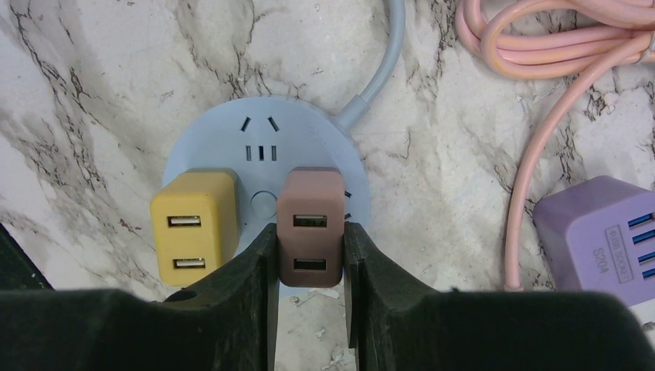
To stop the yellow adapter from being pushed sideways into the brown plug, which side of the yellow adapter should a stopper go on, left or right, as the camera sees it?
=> right
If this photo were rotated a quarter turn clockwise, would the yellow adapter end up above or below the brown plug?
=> above
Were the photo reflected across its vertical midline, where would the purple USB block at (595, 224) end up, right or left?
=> left
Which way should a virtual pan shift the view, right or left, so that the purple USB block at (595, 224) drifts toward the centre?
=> right
